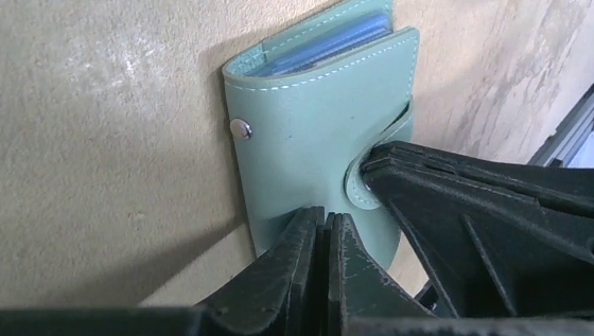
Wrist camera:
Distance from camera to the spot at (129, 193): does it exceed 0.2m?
no

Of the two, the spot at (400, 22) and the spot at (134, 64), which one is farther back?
the spot at (400, 22)

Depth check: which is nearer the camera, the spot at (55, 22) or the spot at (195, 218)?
the spot at (55, 22)

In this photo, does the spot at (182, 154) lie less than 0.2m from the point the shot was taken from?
yes

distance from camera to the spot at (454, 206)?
0.157m

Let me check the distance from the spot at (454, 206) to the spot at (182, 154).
0.093m

